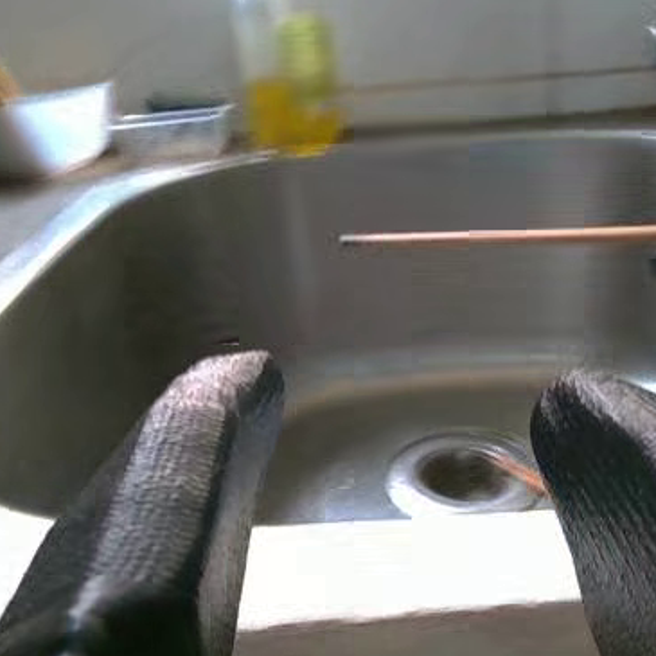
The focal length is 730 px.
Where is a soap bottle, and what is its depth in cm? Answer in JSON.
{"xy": [284, 36], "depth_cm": 51.4}
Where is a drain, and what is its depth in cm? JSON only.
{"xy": [444, 473], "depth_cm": 50.6}
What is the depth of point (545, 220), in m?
0.554
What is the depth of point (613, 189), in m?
0.531
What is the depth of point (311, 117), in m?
0.538
